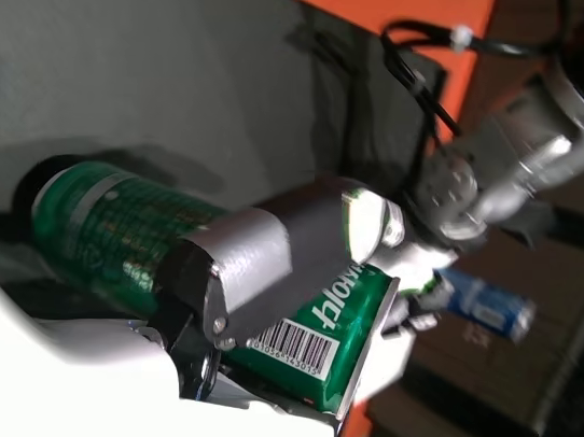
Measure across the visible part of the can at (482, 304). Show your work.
Real span: about 4.9 cm
Edge pixels: (475, 322), (490, 285)
Apparent span = sqrt((490 - 475)^2 + (322 - 285)^2) = 40 px
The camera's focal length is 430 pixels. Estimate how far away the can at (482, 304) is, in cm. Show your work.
Distance = focal length * real span / apparent span = 430 * 4.9 / 40 = 52.7 cm
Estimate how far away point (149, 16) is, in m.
0.193
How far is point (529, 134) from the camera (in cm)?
24.0
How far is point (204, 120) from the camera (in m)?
0.236
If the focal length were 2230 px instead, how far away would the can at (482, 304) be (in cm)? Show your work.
Distance = focal length * real span / apparent span = 2230 * 4.9 / 40 = 273.2 cm
